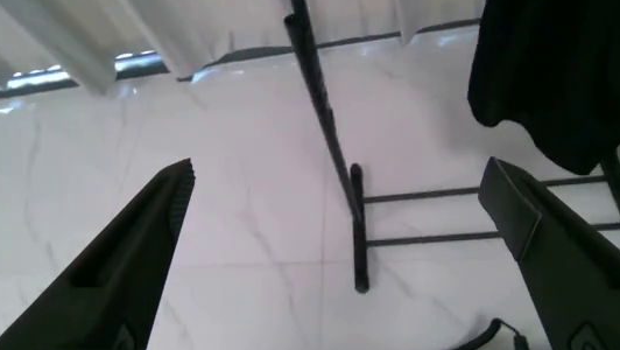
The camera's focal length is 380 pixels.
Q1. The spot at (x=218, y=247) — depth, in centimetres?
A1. about 122.9 cm

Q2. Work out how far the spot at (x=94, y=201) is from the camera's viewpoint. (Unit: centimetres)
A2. about 144.4 cm

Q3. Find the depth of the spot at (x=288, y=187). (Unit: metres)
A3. about 1.296 m

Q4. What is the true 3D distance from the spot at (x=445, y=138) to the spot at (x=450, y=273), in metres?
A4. about 0.457 m

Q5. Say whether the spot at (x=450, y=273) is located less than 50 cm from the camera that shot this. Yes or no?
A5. no

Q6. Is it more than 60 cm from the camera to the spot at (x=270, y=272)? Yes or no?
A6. yes

